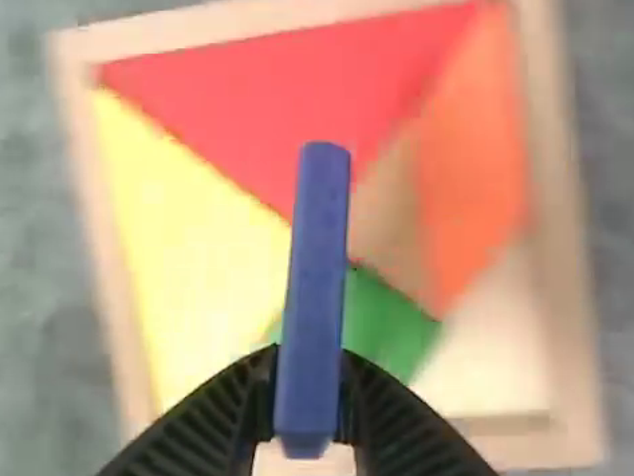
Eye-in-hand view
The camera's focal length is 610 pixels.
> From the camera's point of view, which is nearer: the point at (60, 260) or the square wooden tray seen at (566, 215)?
square wooden tray seen at (566, 215)
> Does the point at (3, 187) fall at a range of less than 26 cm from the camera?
Yes.
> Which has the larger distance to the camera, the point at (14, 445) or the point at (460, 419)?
point at (14, 445)
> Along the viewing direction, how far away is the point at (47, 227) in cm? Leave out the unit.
17.6
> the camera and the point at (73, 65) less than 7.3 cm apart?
No.
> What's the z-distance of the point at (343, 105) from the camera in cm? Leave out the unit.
15.3
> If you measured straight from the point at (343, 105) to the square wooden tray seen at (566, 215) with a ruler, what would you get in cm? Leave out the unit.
6.0
